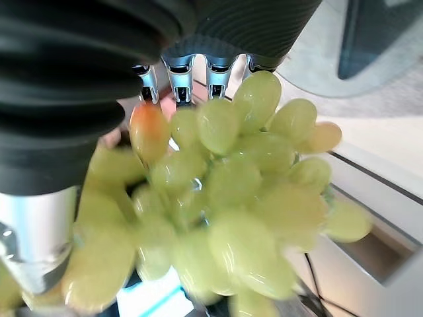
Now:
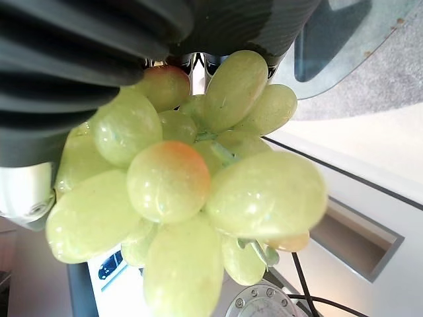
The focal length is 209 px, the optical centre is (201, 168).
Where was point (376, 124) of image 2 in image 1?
[415, 128]
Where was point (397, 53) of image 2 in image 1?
out of view
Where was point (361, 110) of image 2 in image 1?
[402, 112]
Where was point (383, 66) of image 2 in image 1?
out of view
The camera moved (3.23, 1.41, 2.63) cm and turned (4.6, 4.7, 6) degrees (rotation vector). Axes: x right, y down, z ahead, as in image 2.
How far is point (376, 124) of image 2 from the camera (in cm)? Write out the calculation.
In image 1: (415, 128)
Lens distortion: small
Corrected for the turn = (415, 128) rotated by (-4.6, -4.7, -6) degrees = (376, 128)
Shift in y = 128 - 124 = 4 px, too small to triangulate
Estimated depth ≈ 100.2 cm
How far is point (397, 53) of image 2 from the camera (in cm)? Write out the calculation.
In image 1: out of view, so can't triangulate
Estimated depth ≈ 74.2 cm
